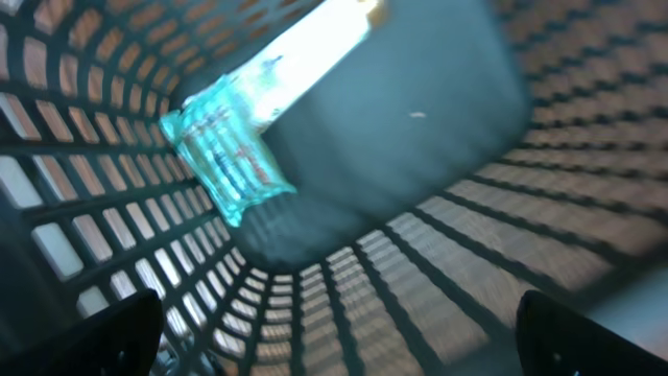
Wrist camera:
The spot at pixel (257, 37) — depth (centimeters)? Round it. 33
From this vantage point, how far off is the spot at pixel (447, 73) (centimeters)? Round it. 37
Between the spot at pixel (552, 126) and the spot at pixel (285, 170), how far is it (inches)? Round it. 11
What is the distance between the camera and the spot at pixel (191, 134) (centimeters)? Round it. 31
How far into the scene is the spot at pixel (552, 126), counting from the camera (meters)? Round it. 0.35
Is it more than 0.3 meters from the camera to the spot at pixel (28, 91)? no
